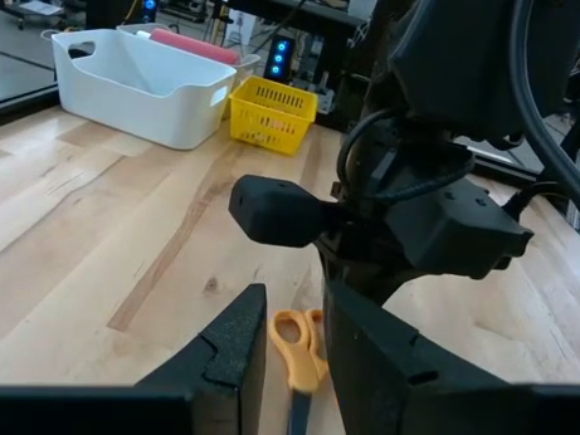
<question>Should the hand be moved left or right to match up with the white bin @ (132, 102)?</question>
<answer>left</answer>
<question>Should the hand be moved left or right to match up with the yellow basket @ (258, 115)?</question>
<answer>left</answer>
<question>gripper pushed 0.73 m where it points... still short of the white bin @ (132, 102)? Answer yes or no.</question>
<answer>no</answer>
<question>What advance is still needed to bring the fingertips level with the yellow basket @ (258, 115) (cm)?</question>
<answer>approximately 44.2 cm</answer>
